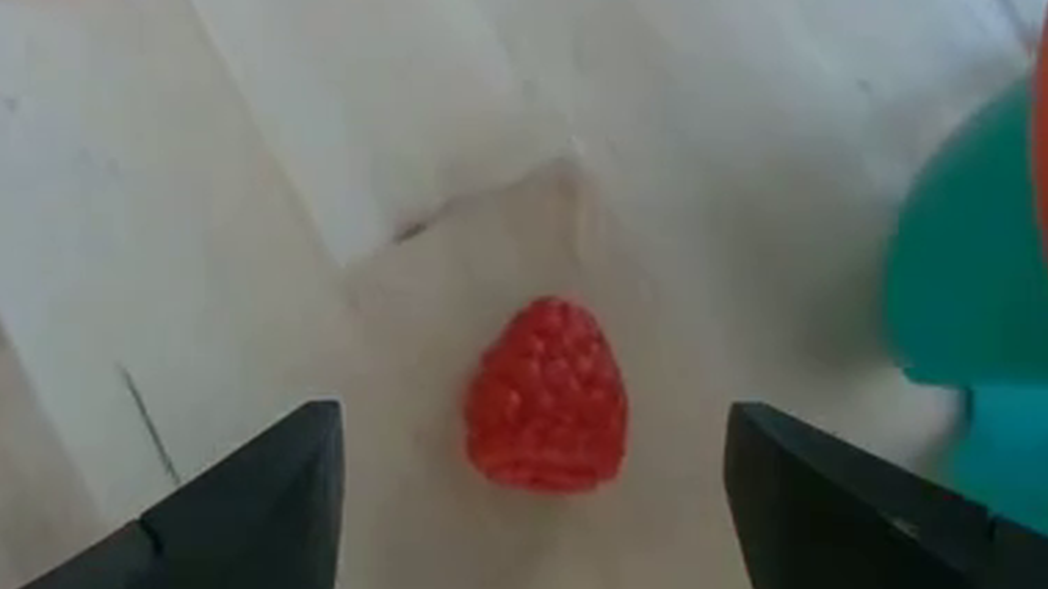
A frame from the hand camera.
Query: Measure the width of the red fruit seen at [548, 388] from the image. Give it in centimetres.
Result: 2.2
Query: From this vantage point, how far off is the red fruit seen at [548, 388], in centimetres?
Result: 12.2
